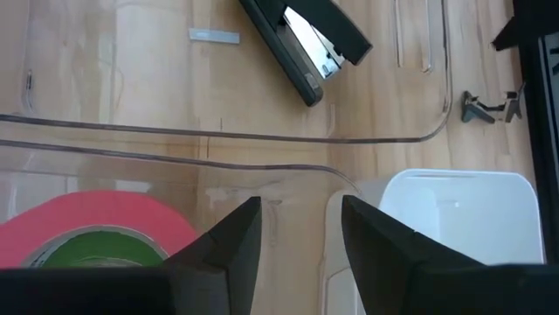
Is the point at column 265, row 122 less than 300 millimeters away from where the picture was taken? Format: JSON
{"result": true}
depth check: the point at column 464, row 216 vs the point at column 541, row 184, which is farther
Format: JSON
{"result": "point at column 541, row 184"}
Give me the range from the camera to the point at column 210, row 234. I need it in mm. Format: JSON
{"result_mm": 73}
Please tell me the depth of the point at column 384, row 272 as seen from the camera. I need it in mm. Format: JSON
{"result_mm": 73}
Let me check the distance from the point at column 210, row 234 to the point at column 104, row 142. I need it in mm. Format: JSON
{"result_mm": 163}
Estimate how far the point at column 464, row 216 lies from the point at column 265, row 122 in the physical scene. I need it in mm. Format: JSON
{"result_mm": 198}
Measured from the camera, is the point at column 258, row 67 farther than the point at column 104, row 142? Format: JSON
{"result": true}
